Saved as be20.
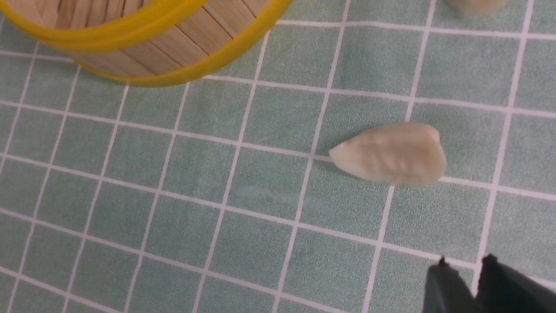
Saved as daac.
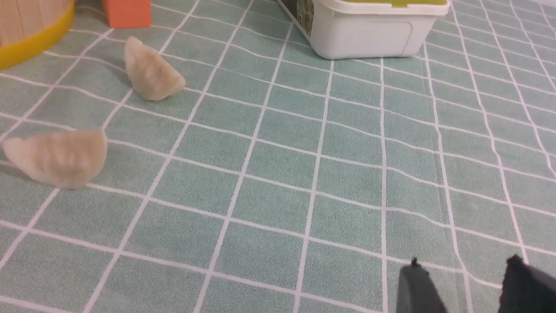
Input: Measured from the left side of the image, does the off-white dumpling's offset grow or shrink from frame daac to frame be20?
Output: grow
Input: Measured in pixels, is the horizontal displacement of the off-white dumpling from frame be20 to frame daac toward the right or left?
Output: left
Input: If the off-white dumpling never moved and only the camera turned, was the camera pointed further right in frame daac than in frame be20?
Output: yes
